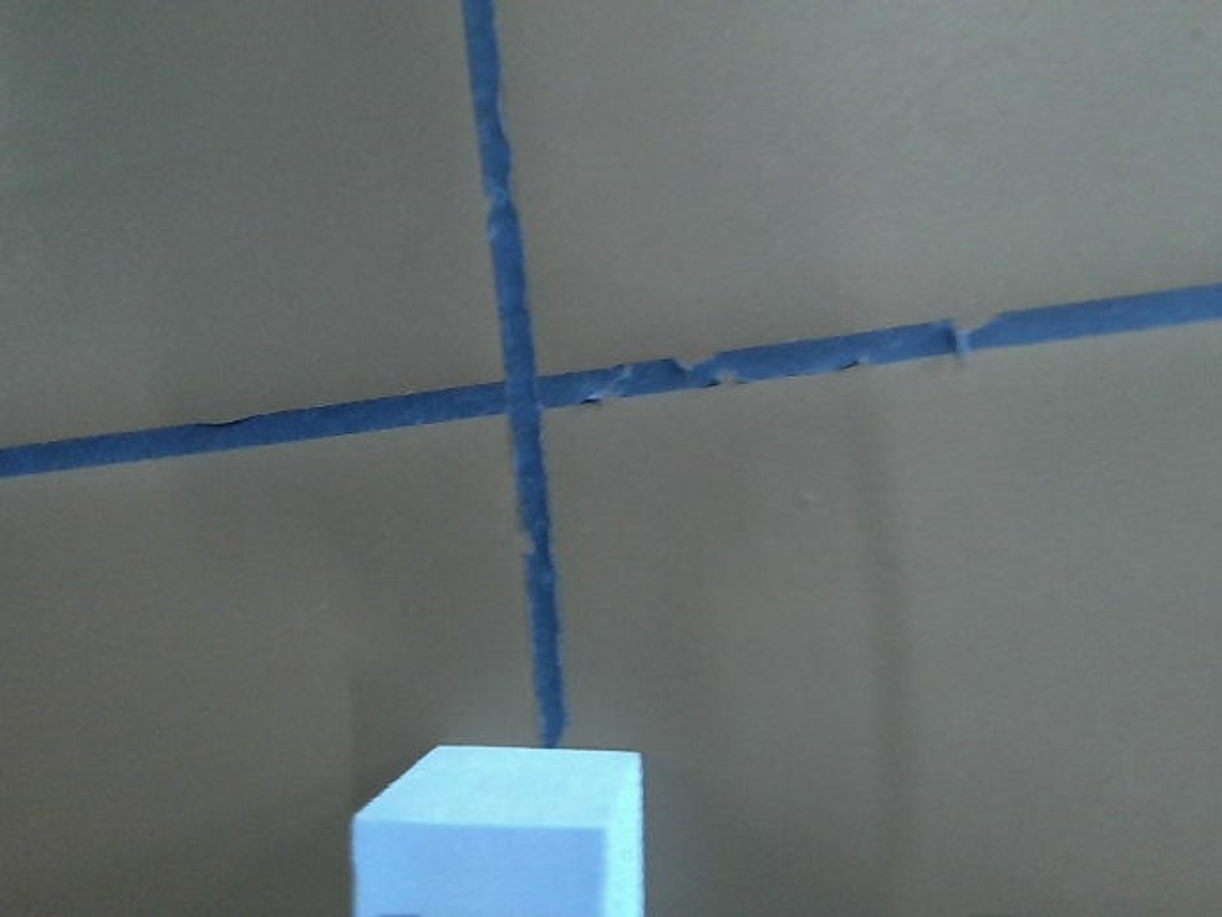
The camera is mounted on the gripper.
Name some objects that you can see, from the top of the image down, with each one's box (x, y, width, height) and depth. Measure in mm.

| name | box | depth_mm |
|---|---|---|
| blue tape | [464, 0, 103, 747] | 272 |
| blue tape | [0, 285, 1222, 193] | 242 |
| light blue cube | [353, 747, 290, 170] | 202 |

